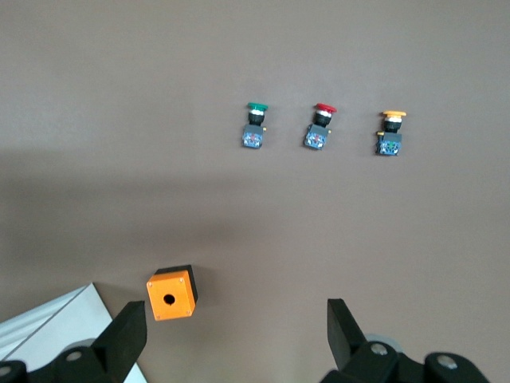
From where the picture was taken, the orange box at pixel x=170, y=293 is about 56.7 cm away.
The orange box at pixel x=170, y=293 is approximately 8.3 cm in width.
